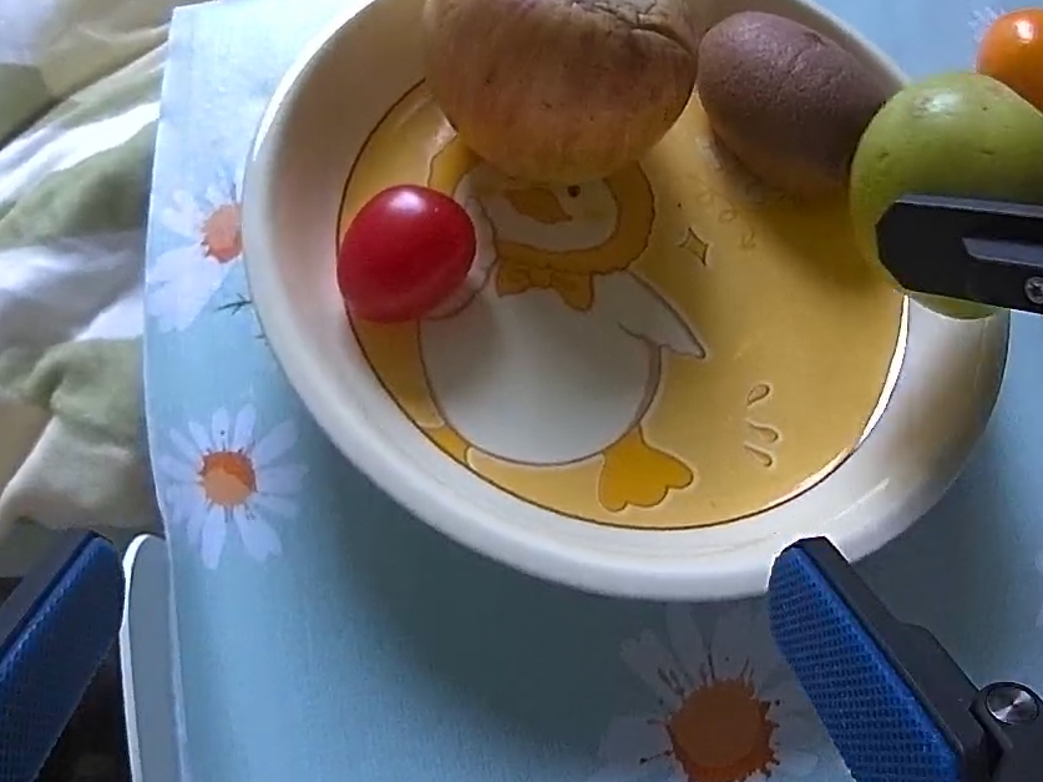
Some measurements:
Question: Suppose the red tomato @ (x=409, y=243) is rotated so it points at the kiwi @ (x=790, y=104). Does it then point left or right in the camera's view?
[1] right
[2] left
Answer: [1]

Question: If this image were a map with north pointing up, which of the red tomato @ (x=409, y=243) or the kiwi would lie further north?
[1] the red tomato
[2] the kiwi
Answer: [2]

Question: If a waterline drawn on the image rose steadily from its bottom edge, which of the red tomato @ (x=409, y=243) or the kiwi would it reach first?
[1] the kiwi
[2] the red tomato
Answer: [2]

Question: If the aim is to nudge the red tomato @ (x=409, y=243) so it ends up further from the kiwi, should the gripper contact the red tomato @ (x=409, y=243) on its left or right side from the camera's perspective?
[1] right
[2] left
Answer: [1]

